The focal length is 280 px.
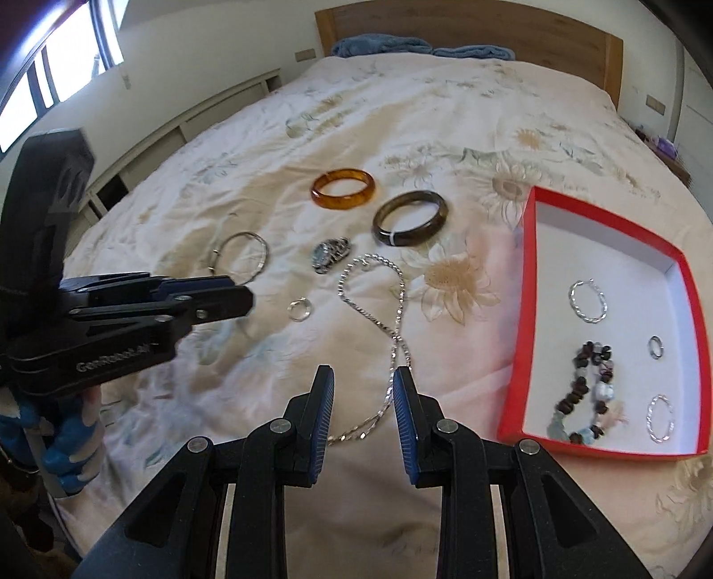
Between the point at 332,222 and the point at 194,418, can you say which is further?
the point at 332,222

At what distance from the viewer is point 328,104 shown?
54.9 cm

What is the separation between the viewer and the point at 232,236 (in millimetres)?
280

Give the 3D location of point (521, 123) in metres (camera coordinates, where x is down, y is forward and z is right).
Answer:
(-0.350, 0.380, 0.306)

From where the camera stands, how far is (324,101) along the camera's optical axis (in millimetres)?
559

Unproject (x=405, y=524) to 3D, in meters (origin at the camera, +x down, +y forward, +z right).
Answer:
(0.123, 0.115, 0.024)

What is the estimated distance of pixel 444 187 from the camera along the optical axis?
10.23 inches

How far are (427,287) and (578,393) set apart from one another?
136mm

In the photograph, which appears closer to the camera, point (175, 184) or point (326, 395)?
point (326, 395)

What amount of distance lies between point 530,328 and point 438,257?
0.10 meters

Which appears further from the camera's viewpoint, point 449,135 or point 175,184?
point 175,184

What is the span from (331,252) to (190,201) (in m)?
0.28

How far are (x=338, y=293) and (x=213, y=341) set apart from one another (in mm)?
115

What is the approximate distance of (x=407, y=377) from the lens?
109 mm

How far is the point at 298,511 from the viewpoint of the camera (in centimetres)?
12.5

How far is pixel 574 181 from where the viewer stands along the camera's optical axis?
0.825 ft

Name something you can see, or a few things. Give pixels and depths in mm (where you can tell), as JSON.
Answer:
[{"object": "beaded bracelet", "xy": [588, 392]}, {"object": "red box", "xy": [528, 311], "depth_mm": 144}, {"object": "thin silver wire bangle", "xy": [240, 256]}, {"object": "watch", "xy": [331, 253], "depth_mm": 245}, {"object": "window", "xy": [53, 67]}, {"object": "small ring", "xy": [299, 309]}]

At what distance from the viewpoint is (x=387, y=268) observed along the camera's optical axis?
0.721ft
